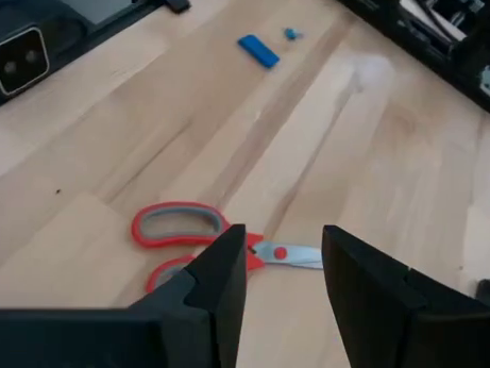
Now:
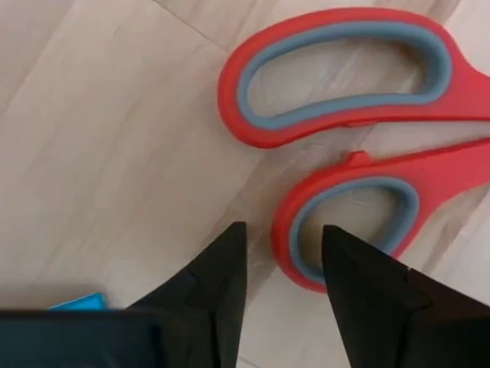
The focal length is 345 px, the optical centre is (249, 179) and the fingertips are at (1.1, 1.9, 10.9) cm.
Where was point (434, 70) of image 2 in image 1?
[216, 227]
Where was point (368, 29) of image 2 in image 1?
[193, 210]
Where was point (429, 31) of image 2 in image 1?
[214, 215]
